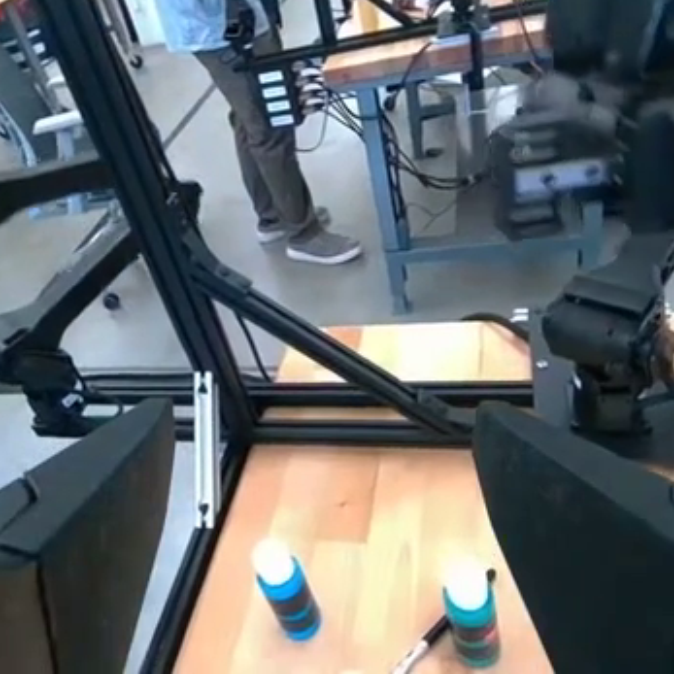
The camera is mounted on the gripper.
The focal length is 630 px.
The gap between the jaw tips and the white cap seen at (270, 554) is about 38.6 cm.
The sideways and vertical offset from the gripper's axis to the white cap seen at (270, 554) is 1.1 cm left and 26.8 cm down.
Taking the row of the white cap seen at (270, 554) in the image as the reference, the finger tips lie above it.
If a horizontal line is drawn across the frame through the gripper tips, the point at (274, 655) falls below it.
